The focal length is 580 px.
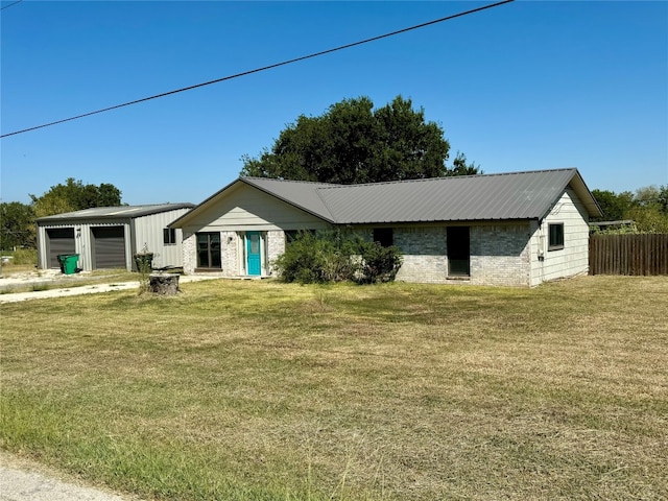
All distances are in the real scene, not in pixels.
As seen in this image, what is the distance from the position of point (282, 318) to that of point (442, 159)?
115 feet

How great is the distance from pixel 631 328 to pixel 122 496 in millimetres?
9943

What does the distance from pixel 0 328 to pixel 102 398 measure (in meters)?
7.40

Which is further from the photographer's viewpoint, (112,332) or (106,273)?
(106,273)

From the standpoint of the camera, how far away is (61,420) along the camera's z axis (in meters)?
6.04

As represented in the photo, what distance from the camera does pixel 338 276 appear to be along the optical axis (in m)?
21.8

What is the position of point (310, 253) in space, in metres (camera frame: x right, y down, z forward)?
(-0.89, 0.10, 21.84)

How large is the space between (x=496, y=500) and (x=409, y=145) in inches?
1691

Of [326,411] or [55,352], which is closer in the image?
[326,411]

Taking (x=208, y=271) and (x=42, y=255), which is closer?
(x=208, y=271)

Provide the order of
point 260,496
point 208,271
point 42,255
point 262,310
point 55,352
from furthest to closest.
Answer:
point 42,255
point 208,271
point 262,310
point 55,352
point 260,496

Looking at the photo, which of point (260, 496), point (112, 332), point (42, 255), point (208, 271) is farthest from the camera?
point (42, 255)

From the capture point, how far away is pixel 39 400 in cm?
686

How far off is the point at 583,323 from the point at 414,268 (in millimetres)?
9858

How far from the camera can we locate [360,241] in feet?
70.5

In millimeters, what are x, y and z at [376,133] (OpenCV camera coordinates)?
(3300, -9166, 44906)

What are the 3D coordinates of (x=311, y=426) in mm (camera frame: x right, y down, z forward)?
(-225, 1761, 5762)

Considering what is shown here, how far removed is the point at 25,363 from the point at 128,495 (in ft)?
18.6

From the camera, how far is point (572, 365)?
812cm

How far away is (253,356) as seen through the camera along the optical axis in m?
9.10

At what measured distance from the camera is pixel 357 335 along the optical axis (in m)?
10.8

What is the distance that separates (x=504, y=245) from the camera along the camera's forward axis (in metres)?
19.5

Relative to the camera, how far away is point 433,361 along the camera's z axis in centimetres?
853
